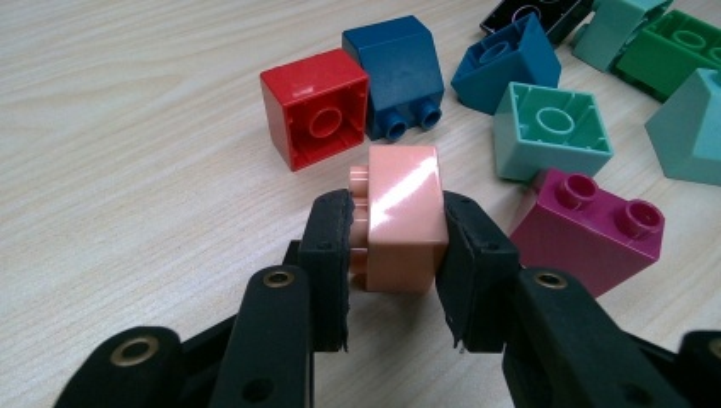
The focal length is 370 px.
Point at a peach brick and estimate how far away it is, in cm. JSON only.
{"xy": [403, 223], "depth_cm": 8.6}
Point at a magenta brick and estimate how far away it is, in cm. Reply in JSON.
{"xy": [597, 230], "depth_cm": 9.5}
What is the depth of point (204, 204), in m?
0.13
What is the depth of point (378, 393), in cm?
9.7
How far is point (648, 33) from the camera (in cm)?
16.2
